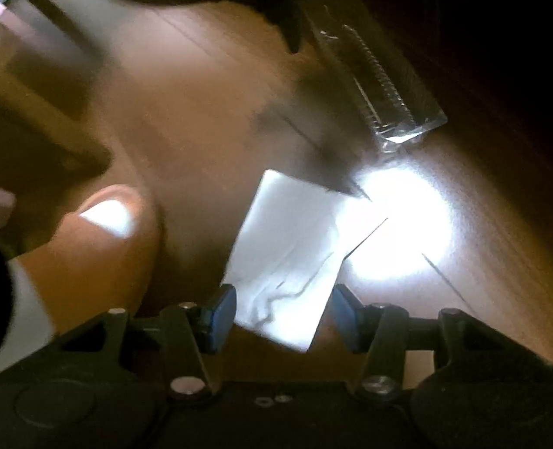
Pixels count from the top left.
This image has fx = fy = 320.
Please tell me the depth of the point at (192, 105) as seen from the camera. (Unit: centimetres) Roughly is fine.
32 centimetres
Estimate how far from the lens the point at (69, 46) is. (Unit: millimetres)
425 millimetres
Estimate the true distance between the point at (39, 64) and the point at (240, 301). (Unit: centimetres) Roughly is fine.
60 centimetres
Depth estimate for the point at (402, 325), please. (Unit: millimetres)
84 millimetres
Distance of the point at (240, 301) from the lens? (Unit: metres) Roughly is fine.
0.27 metres
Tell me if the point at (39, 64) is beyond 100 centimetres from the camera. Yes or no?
no
